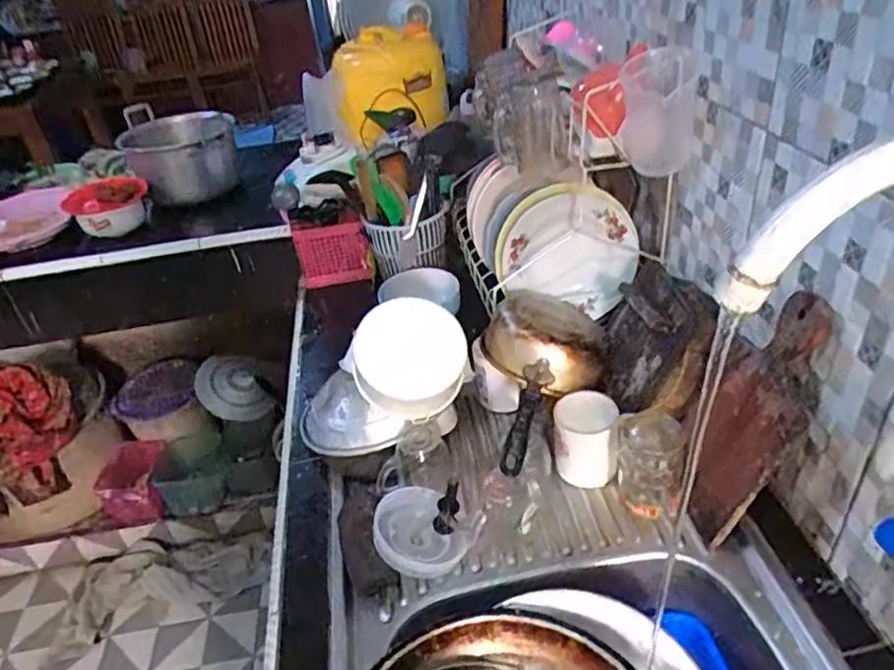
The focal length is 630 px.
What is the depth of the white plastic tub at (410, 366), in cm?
85.6
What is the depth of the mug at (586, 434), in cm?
81.6
